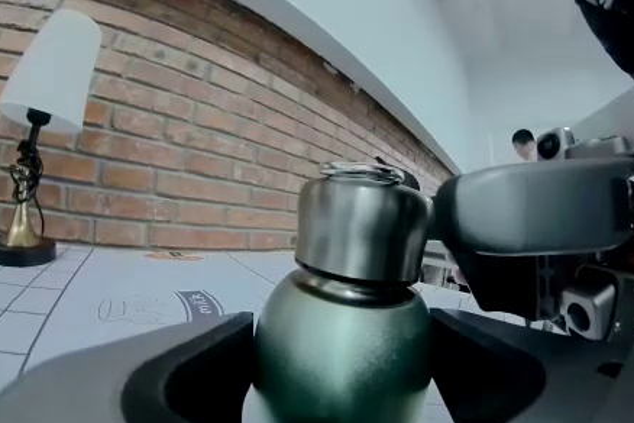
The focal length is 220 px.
[request] Would the steel lid at (364, 226) go between two walls 0.084 m apart?
[reply] Yes
[request] Based on this photo, what's the distance between the green metal bottle at (343, 374) and the steel lid at (364, 226)? (Unit: meters) Round it. Tell me briefly.
[reply] Just about 0.05 m.
